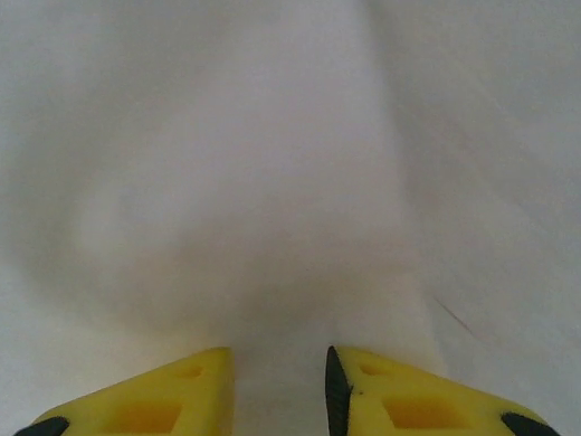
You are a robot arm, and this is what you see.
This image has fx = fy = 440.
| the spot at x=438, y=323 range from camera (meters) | 0.10 |
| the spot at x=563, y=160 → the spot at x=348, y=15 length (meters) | 0.05 |
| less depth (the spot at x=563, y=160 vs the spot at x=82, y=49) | spot at x=82, y=49 |
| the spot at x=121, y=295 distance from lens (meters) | 0.09 |
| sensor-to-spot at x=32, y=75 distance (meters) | 0.07 |
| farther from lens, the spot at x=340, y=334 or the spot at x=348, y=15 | spot at x=340, y=334 |
